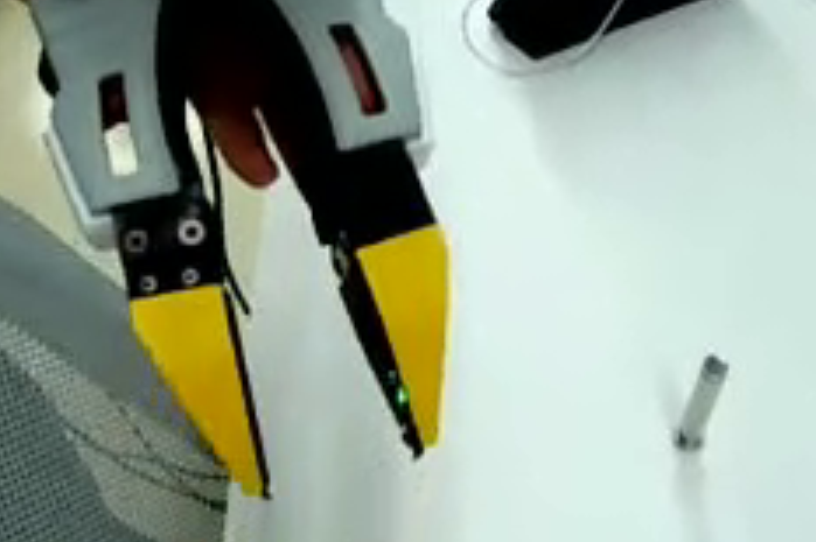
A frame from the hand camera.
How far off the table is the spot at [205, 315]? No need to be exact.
about 193 millimetres
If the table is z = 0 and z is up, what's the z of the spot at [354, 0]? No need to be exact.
about 223 millimetres
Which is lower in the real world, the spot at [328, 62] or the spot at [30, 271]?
the spot at [30, 271]
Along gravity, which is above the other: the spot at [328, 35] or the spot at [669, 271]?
the spot at [328, 35]
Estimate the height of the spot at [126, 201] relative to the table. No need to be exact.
about 211 millimetres
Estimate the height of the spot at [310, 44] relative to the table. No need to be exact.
about 220 millimetres
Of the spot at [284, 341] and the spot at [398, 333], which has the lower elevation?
the spot at [284, 341]
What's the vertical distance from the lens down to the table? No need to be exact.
about 305 millimetres
